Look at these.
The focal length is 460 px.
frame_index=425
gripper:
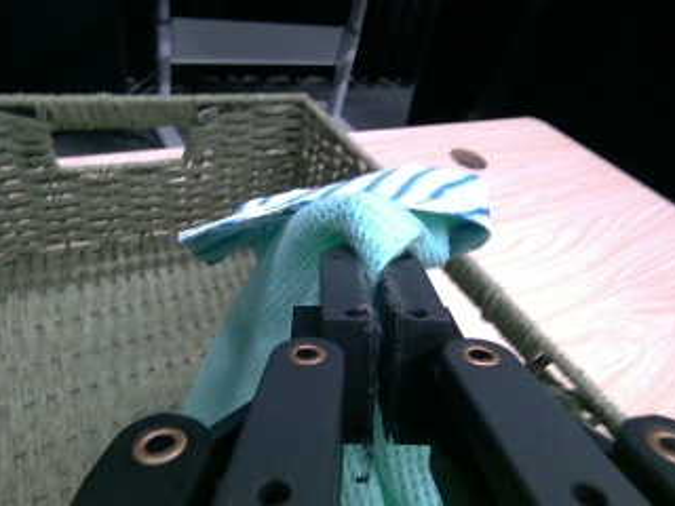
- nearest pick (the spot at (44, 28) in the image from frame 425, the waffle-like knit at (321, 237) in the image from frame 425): the waffle-like knit at (321, 237) in the image from frame 425
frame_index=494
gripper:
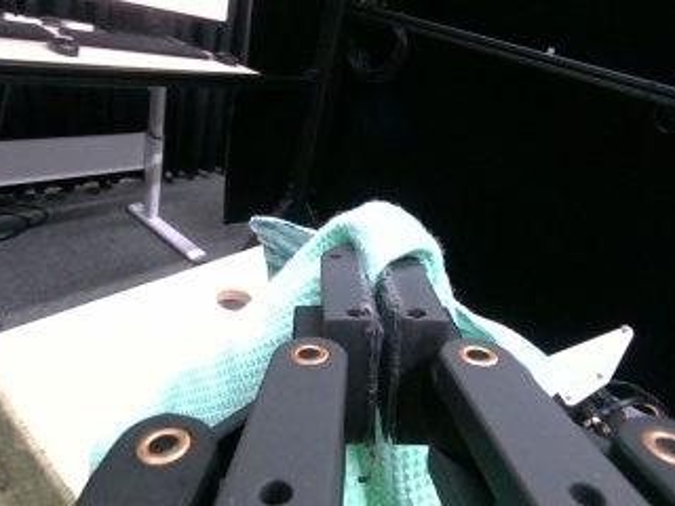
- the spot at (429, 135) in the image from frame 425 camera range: 61cm
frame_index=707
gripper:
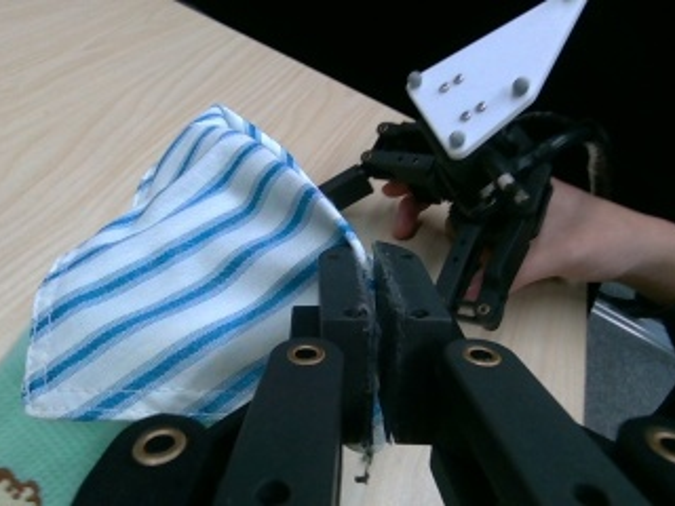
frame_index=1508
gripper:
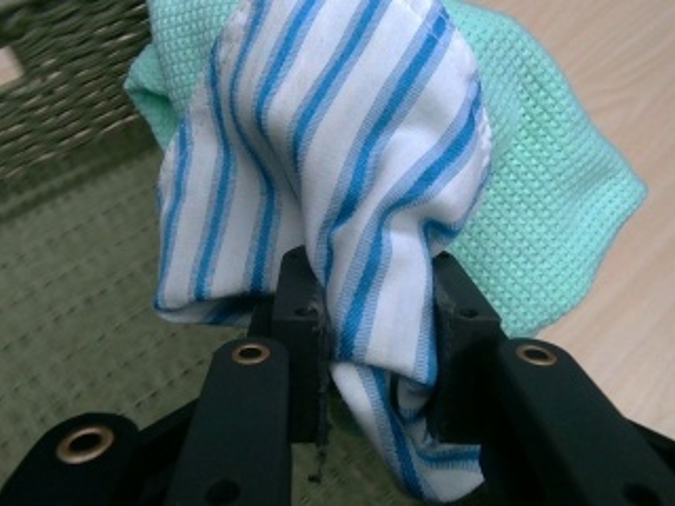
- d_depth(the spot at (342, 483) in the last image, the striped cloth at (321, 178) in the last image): 18cm
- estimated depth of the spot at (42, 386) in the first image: 25cm
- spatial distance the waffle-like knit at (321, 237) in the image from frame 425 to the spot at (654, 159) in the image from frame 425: 150cm
